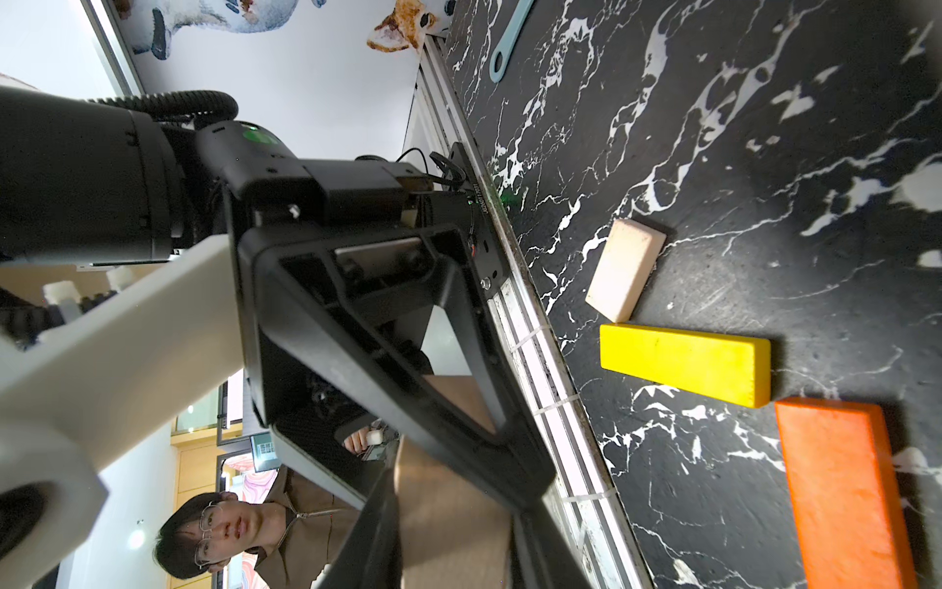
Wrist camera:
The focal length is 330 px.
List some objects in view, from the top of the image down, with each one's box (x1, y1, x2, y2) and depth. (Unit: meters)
teal plastic utensil: [490, 0, 534, 83], 0.349 m
yellow block: [600, 324, 771, 408], 0.163 m

